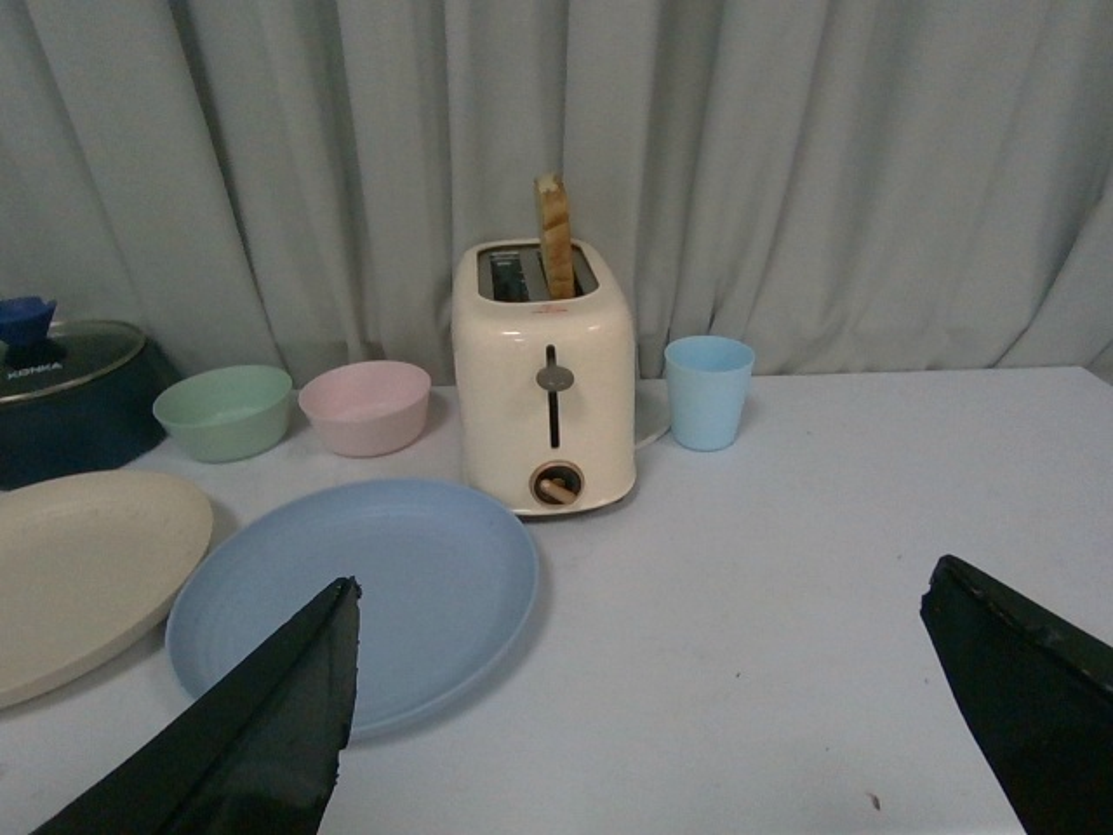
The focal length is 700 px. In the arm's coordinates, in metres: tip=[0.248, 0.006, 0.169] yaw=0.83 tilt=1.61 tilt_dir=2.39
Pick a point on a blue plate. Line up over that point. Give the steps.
Blue plate: pixel (442, 561)
Going straight down, the gripper lands: below the picture
Error right in the picture ≈ -0.096 m
Error up in the picture ≈ 0.313 m
Picture right, in the arm's axes = (cos(yaw), sin(yaw)) = (cos(0.83), sin(0.83)) = (0.675, 0.738)
Picture up, in the arm's axes = (-sin(yaw), cos(yaw)) = (-0.738, 0.675)
Move = error right × picture right + error up × picture up = -0.096 × (0.675, 0.738) + 0.313 × (-0.738, 0.675) = (-0.296, 0.140) m
Target = tip + move = (0.248, 0.006) + (-0.296, 0.140) = (-0.048, 0.146) m
Length of the move = √((-0.296)² + 0.140²) = 0.327 m
Lined up before moving (within 0.02 m)? 0.327 ≥ 0.02, so no
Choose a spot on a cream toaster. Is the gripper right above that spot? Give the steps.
Cream toaster: pixel (546, 369)
Going straight down, the gripper lands: below the picture
Error right in the picture ≈ -0.018 m
Error up in the picture ≈ 0.341 m
Picture right, in the arm's axes = (cos(yaw), sin(yaw)) = (cos(0.83), sin(0.83)) = (0.675, 0.738)
Picture up, in the arm's axes = (-sin(yaw), cos(yaw)) = (-0.738, 0.675)
Move = error right × picture right + error up × picture up = -0.018 × (0.675, 0.738) + 0.341 × (-0.738, 0.675) = (-0.264, 0.217) m
Target = tip + move = (0.248, 0.006) + (-0.264, 0.217) = (-0.016, 0.223) m
Length of the move = √((-0.264)² + 0.217²) = 0.342 m
Lined up (within 0.02 m)? 0.342 ≥ 0.02, so no
